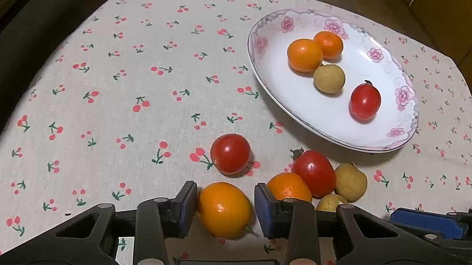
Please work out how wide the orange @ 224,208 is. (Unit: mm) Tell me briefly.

Close to 32 mm.

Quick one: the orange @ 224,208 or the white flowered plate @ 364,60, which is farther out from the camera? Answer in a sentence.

The white flowered plate lies farther out.

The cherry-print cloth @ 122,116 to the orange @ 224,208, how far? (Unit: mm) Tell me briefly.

Just about 118 mm.

